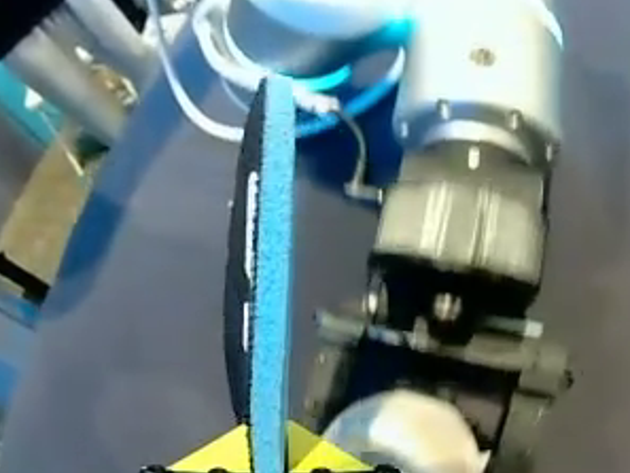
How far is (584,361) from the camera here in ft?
0.735

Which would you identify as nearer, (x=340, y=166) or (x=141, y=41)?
(x=340, y=166)

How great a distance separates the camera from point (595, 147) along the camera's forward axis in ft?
0.951

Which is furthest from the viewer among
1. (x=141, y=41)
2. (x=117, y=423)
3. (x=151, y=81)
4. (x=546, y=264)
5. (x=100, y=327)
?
(x=141, y=41)

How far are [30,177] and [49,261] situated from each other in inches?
31.13

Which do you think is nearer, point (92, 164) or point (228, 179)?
point (228, 179)

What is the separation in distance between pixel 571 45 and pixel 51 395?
57.9 centimetres

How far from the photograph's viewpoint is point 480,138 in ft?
0.631

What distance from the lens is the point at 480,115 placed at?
19.3 cm

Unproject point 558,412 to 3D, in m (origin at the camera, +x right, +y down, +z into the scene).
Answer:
(0.143, 0.098, 0.215)

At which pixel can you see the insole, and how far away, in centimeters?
[261, 251], 8.4 centimeters

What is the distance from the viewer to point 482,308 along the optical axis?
0.606 feet

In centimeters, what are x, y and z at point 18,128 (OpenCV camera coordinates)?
(-159.6, -61.9, 199.6)

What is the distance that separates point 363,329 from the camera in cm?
21.3

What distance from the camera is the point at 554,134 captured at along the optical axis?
19.5 cm

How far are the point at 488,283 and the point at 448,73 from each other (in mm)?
110

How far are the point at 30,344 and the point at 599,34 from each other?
0.643m

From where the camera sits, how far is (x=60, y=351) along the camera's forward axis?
1.155 feet
